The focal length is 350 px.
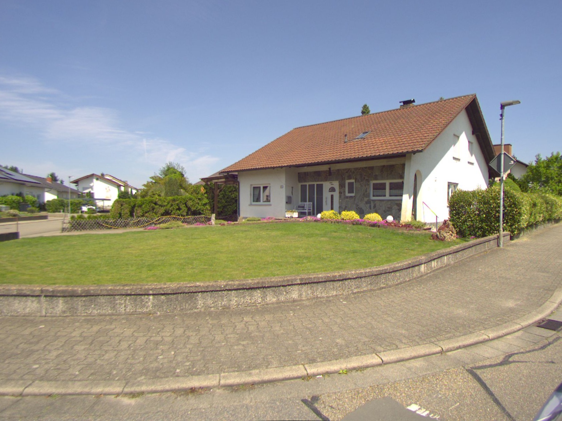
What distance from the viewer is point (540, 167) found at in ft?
112

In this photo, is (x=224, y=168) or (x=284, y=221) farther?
(x=224, y=168)

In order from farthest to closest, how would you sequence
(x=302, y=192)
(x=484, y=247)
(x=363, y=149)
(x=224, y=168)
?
(x=224, y=168) → (x=302, y=192) → (x=363, y=149) → (x=484, y=247)

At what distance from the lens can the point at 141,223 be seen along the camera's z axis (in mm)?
24070

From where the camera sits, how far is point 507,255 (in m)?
9.46

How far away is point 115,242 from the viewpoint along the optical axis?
507 inches

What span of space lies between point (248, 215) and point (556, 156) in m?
32.4

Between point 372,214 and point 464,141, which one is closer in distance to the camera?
point 372,214

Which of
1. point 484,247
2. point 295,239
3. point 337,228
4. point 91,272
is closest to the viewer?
point 91,272

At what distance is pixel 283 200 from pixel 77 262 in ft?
46.3

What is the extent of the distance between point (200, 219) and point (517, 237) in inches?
810

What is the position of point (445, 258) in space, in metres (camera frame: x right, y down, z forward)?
(3.76, 1.05, 7.81)

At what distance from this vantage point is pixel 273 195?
22.3 metres

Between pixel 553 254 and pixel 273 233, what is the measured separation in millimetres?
9475

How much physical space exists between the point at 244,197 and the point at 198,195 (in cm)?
446

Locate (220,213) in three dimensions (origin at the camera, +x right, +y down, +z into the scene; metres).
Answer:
(-4.96, 0.21, 28.69)

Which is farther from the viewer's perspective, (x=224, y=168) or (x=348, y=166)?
(x=224, y=168)

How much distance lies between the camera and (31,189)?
54.8m

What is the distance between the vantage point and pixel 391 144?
16588 mm

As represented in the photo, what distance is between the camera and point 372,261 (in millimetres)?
8757

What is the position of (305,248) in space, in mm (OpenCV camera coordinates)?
(767, 1110, 10636)

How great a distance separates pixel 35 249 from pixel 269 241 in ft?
24.0

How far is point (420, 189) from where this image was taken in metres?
16.7
